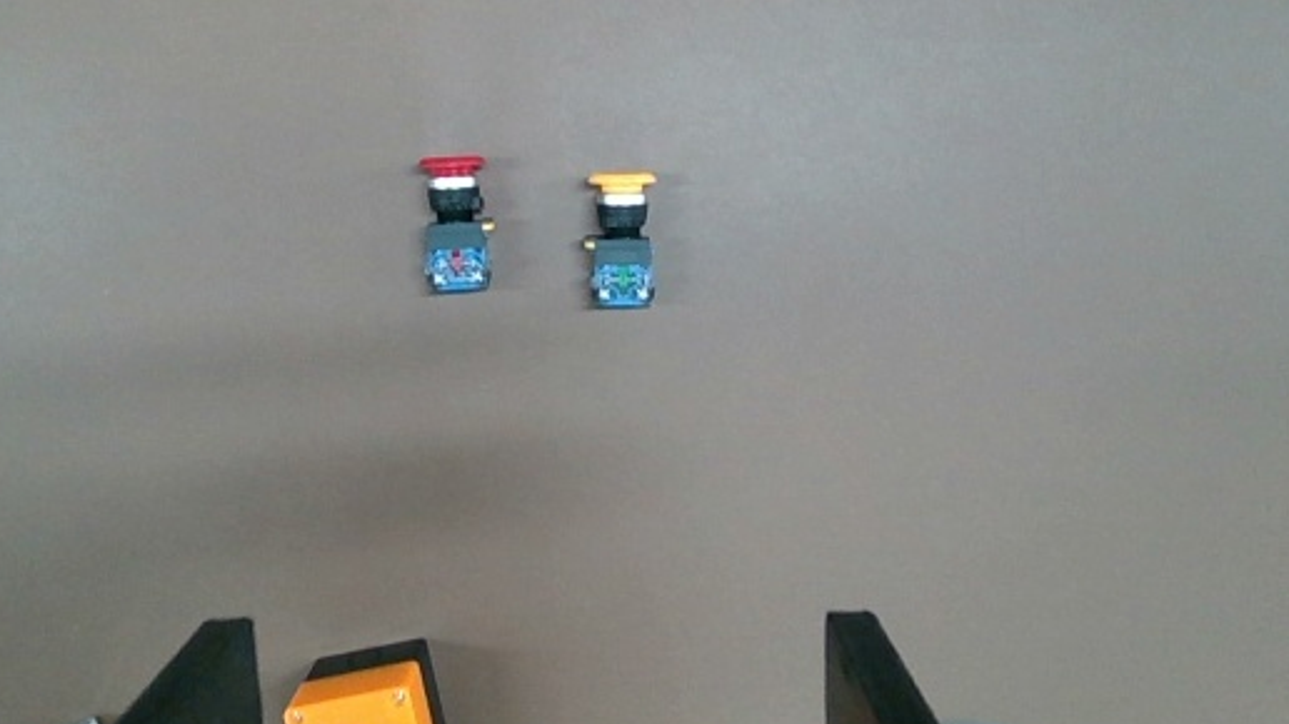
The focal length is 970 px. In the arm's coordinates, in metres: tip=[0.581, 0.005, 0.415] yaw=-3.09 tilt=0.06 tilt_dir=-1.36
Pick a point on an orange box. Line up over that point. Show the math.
Orange box: at (363, 720)
Spot straight below the gripper: (587, 340)
Error right in the picture ≈ -0.128 m
Error up in the picture ≈ -0.205 m
Picture right, in the arm's axes = (cos(yaw), sin(yaw)) = (cos(-3.09), sin(-3.09)) = (-0.999, -0.052)
Picture up, in the arm's axes = (-sin(yaw), cos(yaw)) = (0.052, -0.999)
Move = error right * picture right + error up * picture up = -0.128 * (-0.999, -0.052) + (-0.205) * (0.052, -0.999) = (0.117, 0.211) m
Target = tip + move = (0.581, 0.005) + (0.117, 0.211) = (0.698, 0.216) m
Length of the move = sqrt(0.117^2 + 0.211^2) = 0.241 m
Lined up already (within 0.02 m)? 0.241 >= 0.02, so no
